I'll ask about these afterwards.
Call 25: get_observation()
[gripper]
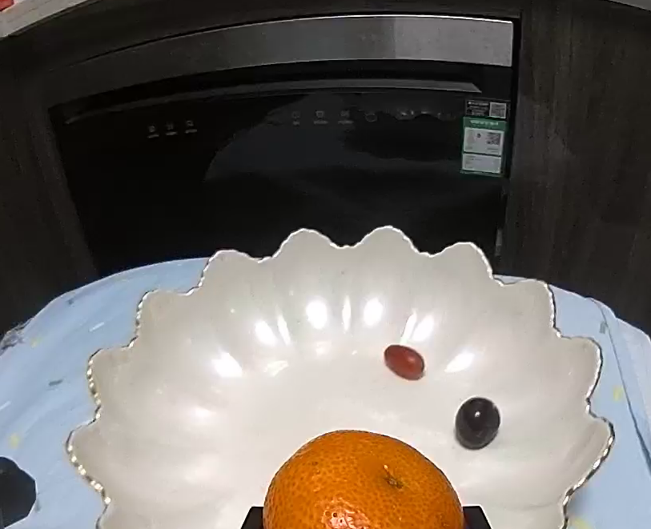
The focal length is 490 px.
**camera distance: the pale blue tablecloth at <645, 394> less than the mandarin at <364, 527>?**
no

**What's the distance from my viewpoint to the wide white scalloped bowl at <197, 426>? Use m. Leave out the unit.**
0.292

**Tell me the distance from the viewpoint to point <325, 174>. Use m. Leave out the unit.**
0.566

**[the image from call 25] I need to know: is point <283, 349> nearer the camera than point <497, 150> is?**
yes

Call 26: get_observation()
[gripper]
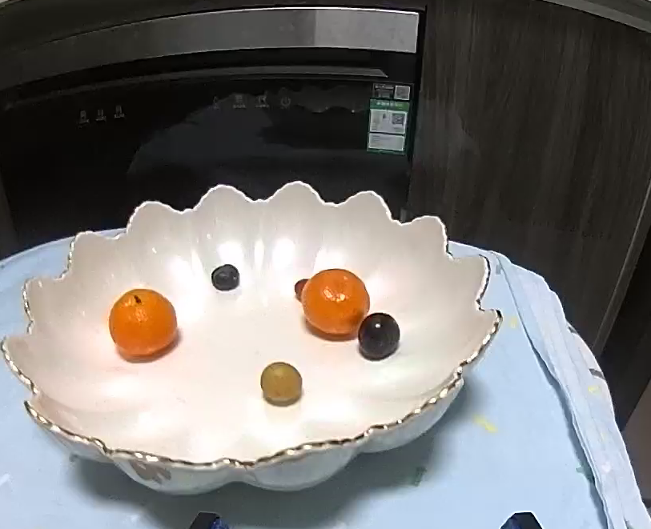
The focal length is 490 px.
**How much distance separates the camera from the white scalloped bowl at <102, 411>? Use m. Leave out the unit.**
0.251

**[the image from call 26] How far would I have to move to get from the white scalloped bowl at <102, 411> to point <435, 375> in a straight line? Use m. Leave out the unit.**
0.187

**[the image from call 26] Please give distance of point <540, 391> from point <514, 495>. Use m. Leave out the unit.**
0.087

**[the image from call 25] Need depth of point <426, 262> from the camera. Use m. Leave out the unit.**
0.348

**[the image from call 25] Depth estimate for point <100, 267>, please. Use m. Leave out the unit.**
0.727

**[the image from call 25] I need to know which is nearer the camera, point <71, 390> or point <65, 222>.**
point <71, 390>

